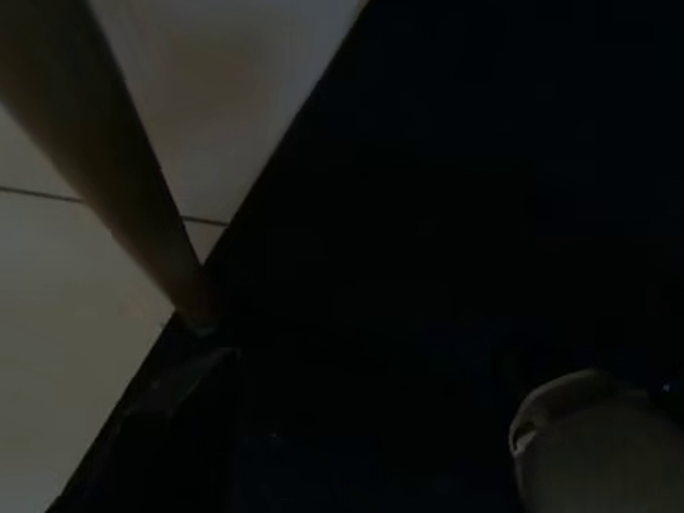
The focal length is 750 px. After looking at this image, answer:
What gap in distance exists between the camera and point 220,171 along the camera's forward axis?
2.199 ft

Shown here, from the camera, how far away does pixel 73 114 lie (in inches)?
9.44

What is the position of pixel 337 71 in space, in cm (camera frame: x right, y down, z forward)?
(-0.2, -16.3, 67.4)

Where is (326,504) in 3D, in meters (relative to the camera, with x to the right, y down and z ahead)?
(-0.012, 0.210, 0.624)

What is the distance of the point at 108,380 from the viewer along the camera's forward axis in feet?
2.148

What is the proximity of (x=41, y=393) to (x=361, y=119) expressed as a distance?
363mm

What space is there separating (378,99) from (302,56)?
78 mm

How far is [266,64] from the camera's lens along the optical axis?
68.0 cm

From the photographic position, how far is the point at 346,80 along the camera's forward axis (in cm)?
67.3

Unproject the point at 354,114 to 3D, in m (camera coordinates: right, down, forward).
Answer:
(0.013, -0.124, 0.668)

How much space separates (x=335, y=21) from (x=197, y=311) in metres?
0.292

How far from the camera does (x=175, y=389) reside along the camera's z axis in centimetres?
9.1

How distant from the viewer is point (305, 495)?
0.626m

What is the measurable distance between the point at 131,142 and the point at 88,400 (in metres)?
0.434

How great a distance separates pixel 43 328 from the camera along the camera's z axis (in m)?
0.668

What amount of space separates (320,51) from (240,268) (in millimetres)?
206

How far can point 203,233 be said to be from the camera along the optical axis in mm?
664
